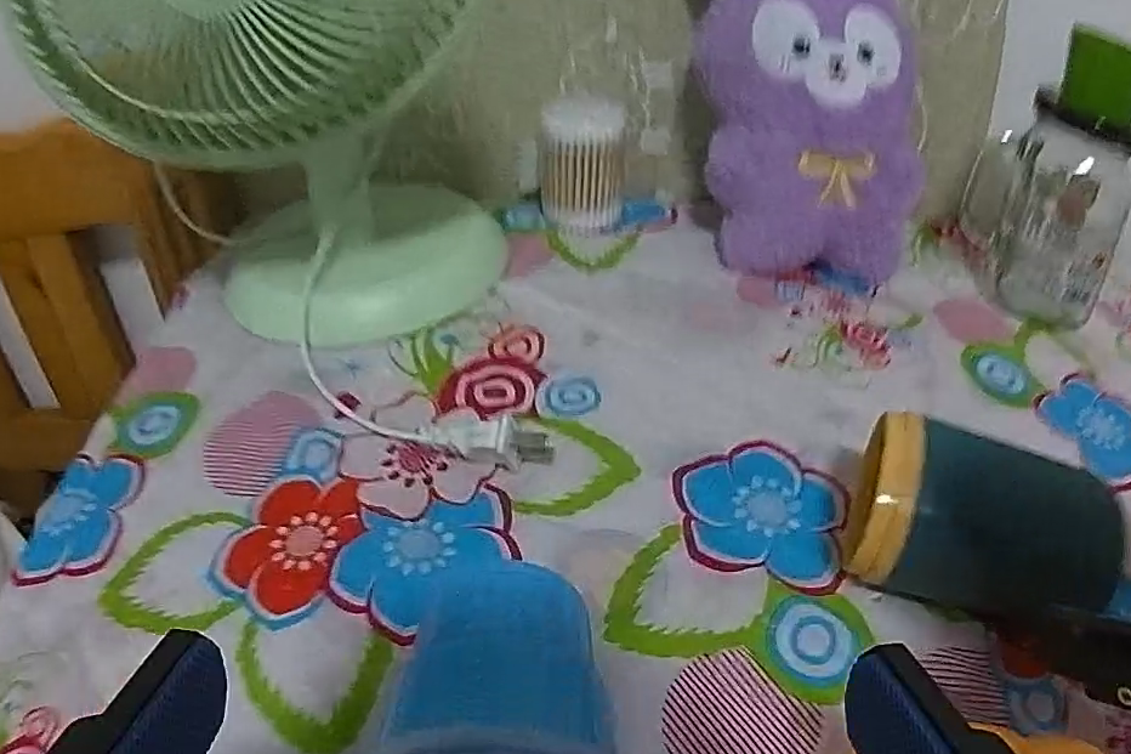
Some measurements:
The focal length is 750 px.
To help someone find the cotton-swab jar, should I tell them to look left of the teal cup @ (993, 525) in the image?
yes
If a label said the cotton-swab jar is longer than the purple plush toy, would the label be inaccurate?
yes
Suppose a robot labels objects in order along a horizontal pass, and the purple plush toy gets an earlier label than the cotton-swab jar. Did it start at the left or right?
right
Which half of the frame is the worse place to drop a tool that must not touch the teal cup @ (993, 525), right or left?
right
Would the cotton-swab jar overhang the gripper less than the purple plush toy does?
yes
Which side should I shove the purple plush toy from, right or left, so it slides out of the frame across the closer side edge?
left
